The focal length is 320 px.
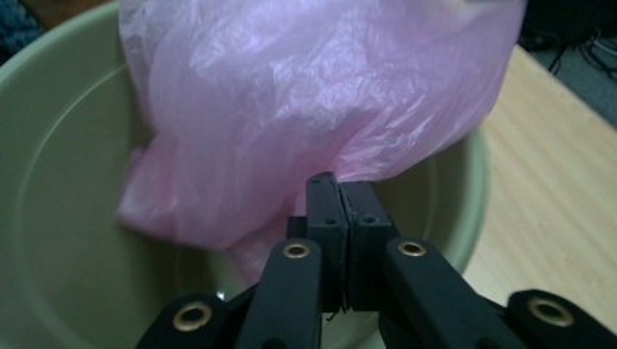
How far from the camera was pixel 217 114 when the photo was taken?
0.151 metres

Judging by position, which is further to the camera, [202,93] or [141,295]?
[141,295]

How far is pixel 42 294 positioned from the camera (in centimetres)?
13.6

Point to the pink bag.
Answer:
[306,93]

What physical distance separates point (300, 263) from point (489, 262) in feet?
0.997

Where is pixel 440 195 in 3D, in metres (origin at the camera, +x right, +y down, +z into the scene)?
(0.057, 0.009, 0.136)

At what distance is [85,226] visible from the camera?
0.170 m

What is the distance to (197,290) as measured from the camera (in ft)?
0.795

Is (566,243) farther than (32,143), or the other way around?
(566,243)

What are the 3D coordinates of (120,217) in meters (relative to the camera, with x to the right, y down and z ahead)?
(-0.113, 0.025, 0.189)

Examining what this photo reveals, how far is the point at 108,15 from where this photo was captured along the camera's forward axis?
0.167 meters

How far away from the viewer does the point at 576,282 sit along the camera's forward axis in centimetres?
29.5

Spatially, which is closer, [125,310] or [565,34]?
[125,310]

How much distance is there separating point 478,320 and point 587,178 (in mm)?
424

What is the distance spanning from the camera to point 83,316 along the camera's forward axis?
0.146m

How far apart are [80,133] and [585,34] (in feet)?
6.439

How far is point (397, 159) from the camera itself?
0.363 feet

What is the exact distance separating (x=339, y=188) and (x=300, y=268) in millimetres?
41
